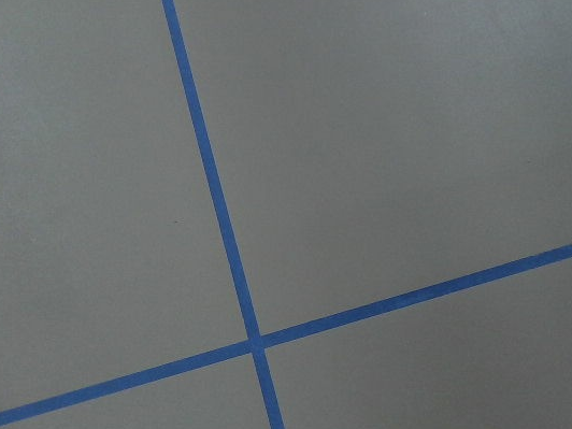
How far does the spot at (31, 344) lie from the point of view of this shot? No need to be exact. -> It's 410 mm away.
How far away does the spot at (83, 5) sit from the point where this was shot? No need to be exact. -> Somewhere near 464 mm.
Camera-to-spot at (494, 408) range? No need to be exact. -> Approximately 382 mm.
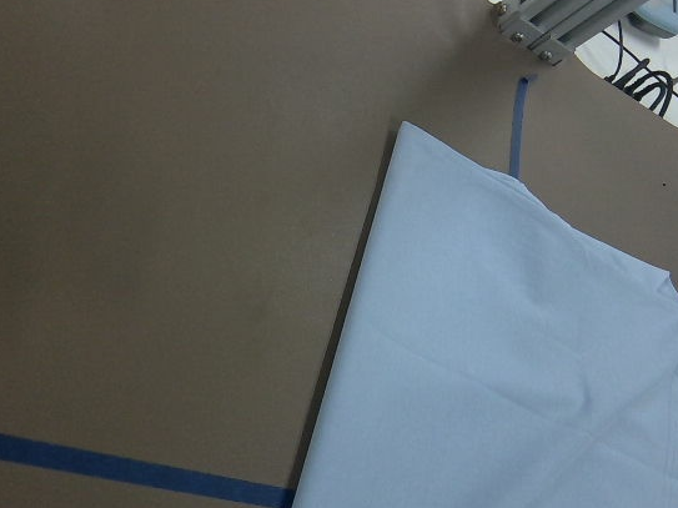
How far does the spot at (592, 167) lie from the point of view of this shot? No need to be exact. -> It's 500 mm away.
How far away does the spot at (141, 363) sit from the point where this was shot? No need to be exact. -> Somewhere near 278 mm.
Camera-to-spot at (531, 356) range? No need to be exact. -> Approximately 405 mm.
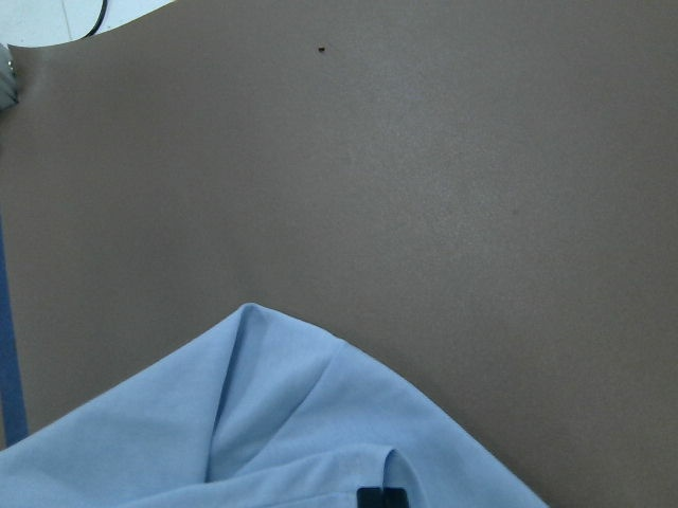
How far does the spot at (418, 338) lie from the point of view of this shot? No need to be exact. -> It's 189 mm away.
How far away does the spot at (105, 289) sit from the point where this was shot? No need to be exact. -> Somewhere near 220 mm.
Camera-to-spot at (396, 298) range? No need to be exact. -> Approximately 196 mm.
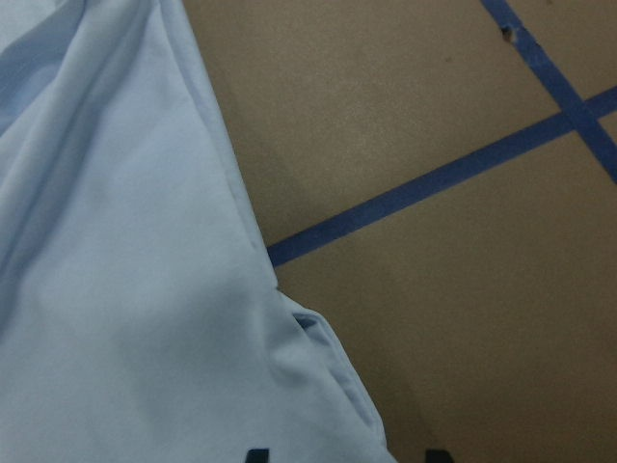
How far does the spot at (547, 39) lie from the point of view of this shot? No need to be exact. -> It's 206 mm away.
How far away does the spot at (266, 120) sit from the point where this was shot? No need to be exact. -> Somewhere near 216 mm.
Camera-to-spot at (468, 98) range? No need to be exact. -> Approximately 203 mm.
